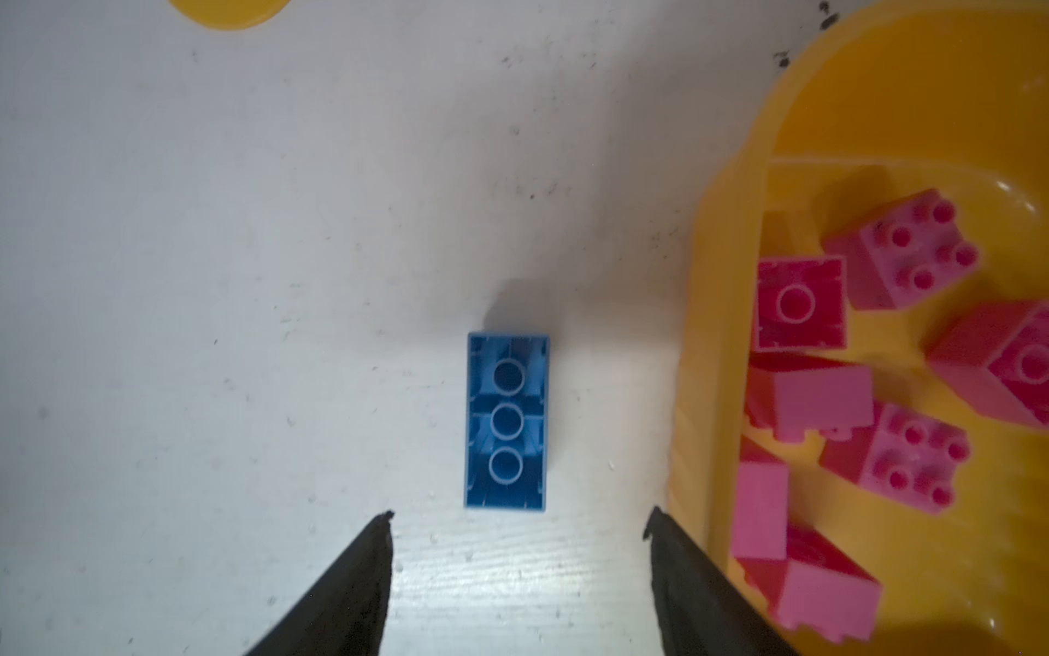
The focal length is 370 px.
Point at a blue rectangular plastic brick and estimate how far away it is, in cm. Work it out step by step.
Pixel: (508, 361)
Endpoints: (505, 507), (508, 334)
Size in the image = √((508 − 505)² + (507 − 334)²) = 173 px
True size ≈ 6.3 cm
Distance from the camera = focal length × true size ÷ size in the image = 370 × 6.3 ÷ 173 = 13.5 cm
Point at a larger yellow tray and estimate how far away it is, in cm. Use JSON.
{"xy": [908, 105], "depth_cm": 11.9}
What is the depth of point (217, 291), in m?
0.17
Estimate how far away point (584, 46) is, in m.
0.16
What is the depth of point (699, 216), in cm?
15.0
